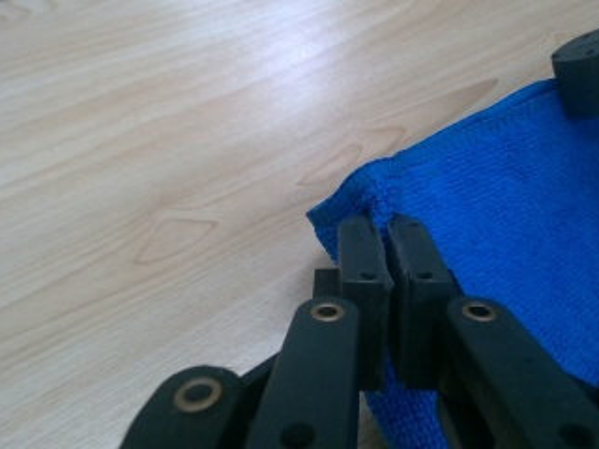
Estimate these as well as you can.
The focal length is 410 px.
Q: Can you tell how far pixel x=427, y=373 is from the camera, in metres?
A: Its depth is about 0.076 m.
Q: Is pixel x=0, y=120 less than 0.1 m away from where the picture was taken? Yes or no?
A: No
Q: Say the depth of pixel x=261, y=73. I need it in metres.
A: About 0.210 m.
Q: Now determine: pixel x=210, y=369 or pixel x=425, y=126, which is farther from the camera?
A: Pixel x=425, y=126, it's more distant.
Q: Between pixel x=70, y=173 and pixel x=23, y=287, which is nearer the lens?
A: Should be pixel x=23, y=287.
